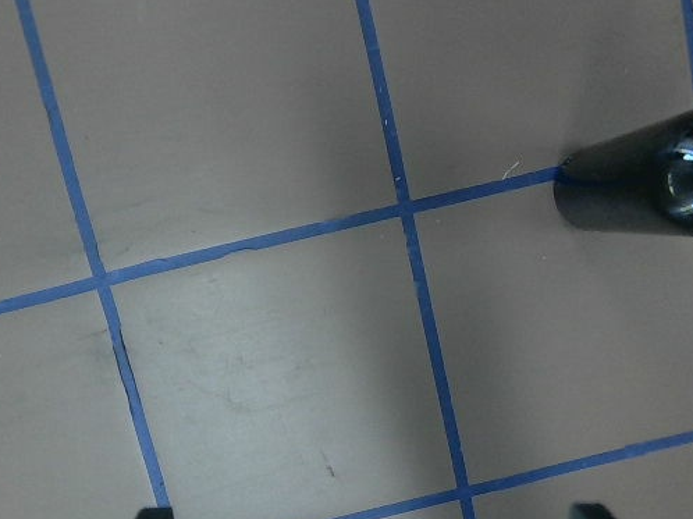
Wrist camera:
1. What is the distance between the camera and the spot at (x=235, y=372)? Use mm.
Roughly 504mm.
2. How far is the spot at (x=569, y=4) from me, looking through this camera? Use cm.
Estimated at 49.9cm.
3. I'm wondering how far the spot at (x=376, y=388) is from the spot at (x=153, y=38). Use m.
I get 0.317m.
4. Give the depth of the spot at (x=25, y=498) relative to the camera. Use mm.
I'd estimate 498mm.
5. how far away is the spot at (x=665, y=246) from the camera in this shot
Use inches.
20.6in.
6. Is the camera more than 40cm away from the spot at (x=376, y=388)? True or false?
True
